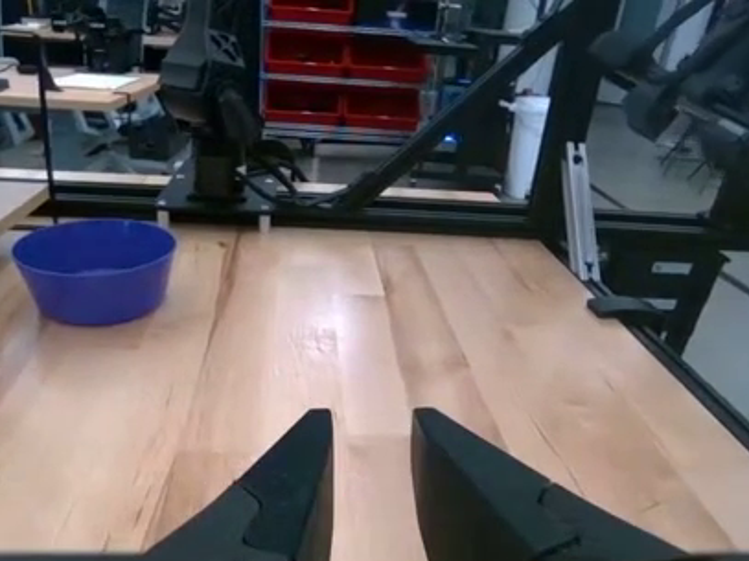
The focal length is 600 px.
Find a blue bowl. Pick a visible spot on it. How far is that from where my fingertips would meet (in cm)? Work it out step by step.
Where the fingertips would meet: pixel (376, 443), depth ≈ 11.0 cm
Blue bowl: pixel (98, 293), depth ≈ 41.9 cm
Ahead = object depth - fingertip depth = 41.9 - 11.0 = 30.9 cm
Right of the fingertips ≈ -16.7 cm
Down from the fingertips ≈ -5.1 cm
Straight-line distance = √(ahead² + right² + down²) = √(30.9² + (-16.7)² + (-5.1)²) = 35.5 cm
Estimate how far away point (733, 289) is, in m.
2.669
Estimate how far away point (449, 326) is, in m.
0.476
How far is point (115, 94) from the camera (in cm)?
189.3
